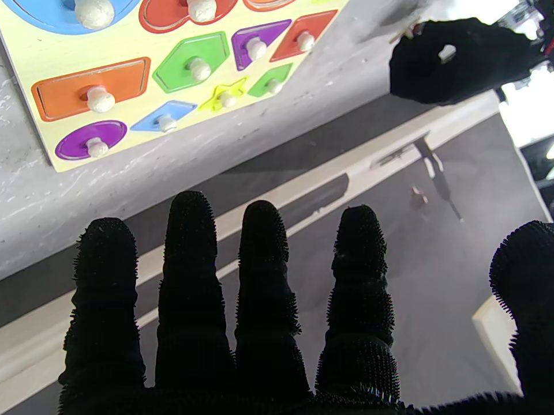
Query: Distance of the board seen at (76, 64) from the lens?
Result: 5.7 in
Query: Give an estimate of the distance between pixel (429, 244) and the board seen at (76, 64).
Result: 32.4 in
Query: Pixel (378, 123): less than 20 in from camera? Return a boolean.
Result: false
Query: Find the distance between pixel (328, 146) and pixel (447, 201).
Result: 15.2 in
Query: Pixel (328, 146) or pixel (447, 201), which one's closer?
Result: pixel (328, 146)
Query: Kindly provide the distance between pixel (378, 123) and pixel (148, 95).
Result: 27.0 in
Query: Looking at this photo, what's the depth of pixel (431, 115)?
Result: 34.7 in
